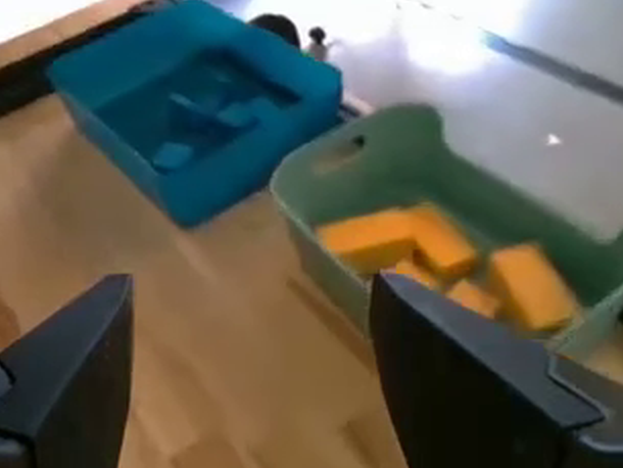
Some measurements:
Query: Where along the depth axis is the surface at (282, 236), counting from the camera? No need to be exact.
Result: ~53 cm
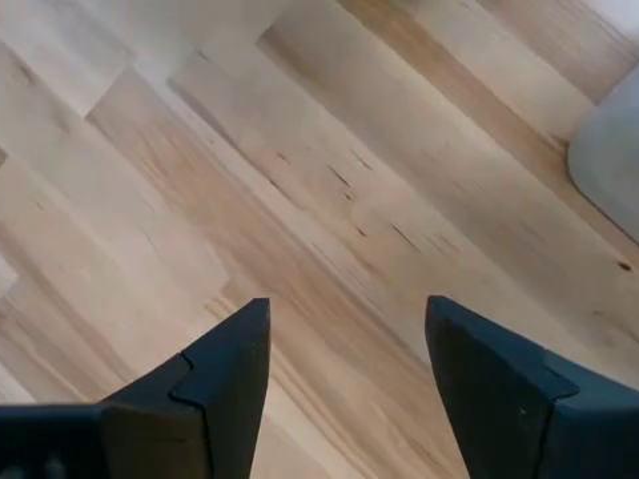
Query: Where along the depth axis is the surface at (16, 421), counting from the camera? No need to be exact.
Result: ~4 cm
